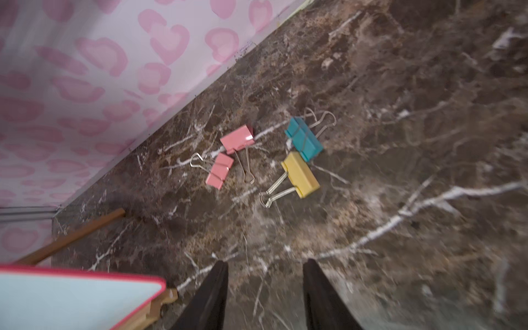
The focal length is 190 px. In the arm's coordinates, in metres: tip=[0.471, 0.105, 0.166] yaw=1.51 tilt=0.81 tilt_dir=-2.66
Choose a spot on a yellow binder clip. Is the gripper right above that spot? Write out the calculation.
Yellow binder clip: at (297, 172)
Going straight down, the gripper lands at: (321, 235)
Error right in the picture ~ -0.021 m
Error up in the picture ~ 0.071 m
Picture right, in the arm's axes = (cos(yaw), sin(yaw)) = (cos(1.51), sin(1.51)) = (0.061, 0.998)
Picture up, in the arm's axes = (-sin(yaw), cos(yaw)) = (-0.998, 0.061)
Move = error right * picture right + error up * picture up = -0.021 * (0.061, 0.998) + 0.071 * (-0.998, 0.061) = (-0.072, -0.017) m
New position = tip + move = (0.471, 0.105) + (-0.072, -0.017) = (0.399, 0.088) m
Distance to move = sqrt((-0.072)**2 + (-0.017)**2) = 0.074 m
Lined up (within 0.02 m)? 0.074 >= 0.02, so no
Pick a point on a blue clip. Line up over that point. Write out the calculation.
Blue clip: at (307, 143)
Going straight down, the gripper lands at: (321, 235)
Error right in the picture ~ -0.007 m
Error up in the picture ~ 0.103 m
Picture right, in the arm's axes = (cos(yaw), sin(yaw)) = (cos(1.51), sin(1.51)) = (0.061, 0.998)
Picture up, in the arm's axes = (-sin(yaw), cos(yaw)) = (-0.998, 0.061)
Move = error right * picture right + error up * picture up = -0.007 * (0.061, 0.998) + 0.103 * (-0.998, 0.061) = (-0.103, -0.001) m
New position = tip + move = (0.471, 0.105) + (-0.103, -0.001) = (0.368, 0.104) m
Distance to move = sqrt((-0.103)**2 + (-0.001)**2) = 0.103 m
Lined up already (within 0.02 m)? 0.103 >= 0.02, so no
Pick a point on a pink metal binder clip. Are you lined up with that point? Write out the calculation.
Pink metal binder clip: at (222, 164)
Going straight down, the gripper lands at: (321, 235)
Error right in the picture ~ -0.141 m
Error up in the picture ~ 0.092 m
Picture right, in the arm's axes = (cos(yaw), sin(yaw)) = (cos(1.51), sin(1.51)) = (0.061, 0.998)
Picture up, in the arm's axes = (-sin(yaw), cos(yaw)) = (-0.998, 0.061)
Move = error right * picture right + error up * picture up = -0.141 * (0.061, 0.998) + 0.092 * (-0.998, 0.061) = (-0.100, -0.135) m
New position = tip + move = (0.471, 0.105) + (-0.100, -0.135) = (0.371, -0.030) m
Distance to move = sqrt((-0.100)**2 + (-0.135)**2) = 0.168 m
Lined up (within 0.02 m)? 0.168 >= 0.02, so no
